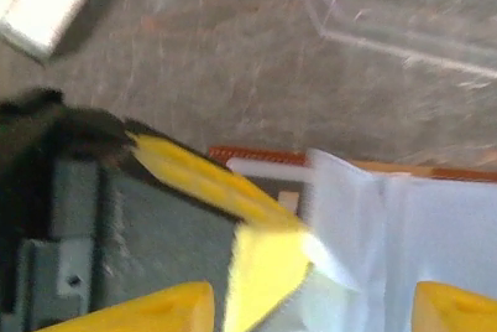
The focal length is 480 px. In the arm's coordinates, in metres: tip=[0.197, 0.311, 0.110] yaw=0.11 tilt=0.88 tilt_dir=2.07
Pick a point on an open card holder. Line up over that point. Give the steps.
Open card holder: pixel (493, 239)
Going straight down, the gripper lands at: (420, 300)
Error right in the image: about 0.027 m
Error up in the image: about 0.020 m
Image right, in the arm's axes = (cos(yaw), sin(yaw)) = (cos(0.11), sin(0.11)) = (0.994, 0.110)
Image up, in the arm's axes = (-sin(yaw), cos(yaw)) = (-0.110, 0.994)
Move = error right * image right + error up * image up = 0.027 * (0.994, 0.110) + 0.020 * (-0.110, 0.994) = (0.025, 0.023) m
Goal = tip + move = (0.197, 0.311) + (0.025, 0.023) = (0.222, 0.334) m
Distance to move = sqrt(0.025^2 + 0.023^2) = 0.034 m
Lined up to begin with (within 0.02 m)? 0.034 >= 0.02, so no
